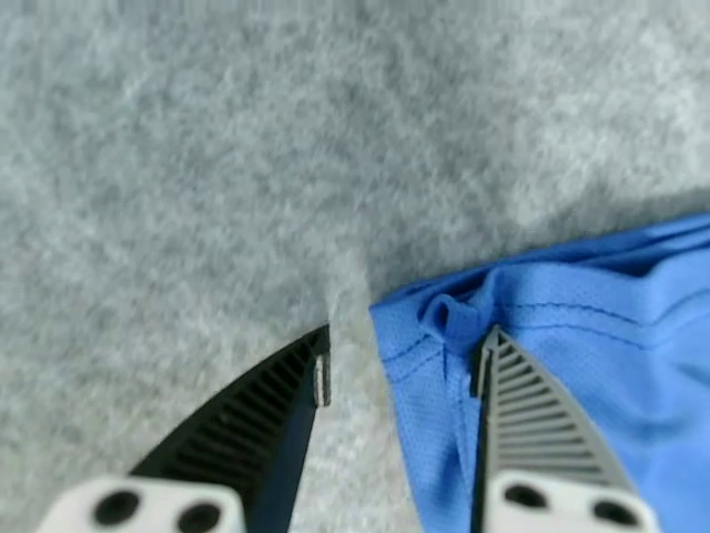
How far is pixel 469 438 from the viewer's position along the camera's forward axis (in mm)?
151

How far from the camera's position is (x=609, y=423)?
15.9cm

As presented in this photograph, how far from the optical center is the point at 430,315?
0.478 feet

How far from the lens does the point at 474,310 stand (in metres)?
0.143

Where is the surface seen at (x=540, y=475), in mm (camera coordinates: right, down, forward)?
(33, 36, 85)

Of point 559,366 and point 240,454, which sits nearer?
point 240,454

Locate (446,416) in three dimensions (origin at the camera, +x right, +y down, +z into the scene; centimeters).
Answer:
(3.0, 4.7, 15.4)

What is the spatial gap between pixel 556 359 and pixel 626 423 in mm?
34

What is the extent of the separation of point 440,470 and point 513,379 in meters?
0.056

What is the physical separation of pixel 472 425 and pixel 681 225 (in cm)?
8.1

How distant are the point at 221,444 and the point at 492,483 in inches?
1.84

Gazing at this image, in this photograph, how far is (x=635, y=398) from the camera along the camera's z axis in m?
0.156

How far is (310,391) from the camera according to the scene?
0.116 meters

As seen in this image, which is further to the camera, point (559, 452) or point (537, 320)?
point (537, 320)

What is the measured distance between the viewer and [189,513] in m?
0.072

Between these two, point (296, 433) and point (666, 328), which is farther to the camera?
point (666, 328)

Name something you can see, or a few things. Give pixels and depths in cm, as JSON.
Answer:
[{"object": "blue shirt", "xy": [599, 334], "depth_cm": 15.1}]

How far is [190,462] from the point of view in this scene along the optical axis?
86 mm
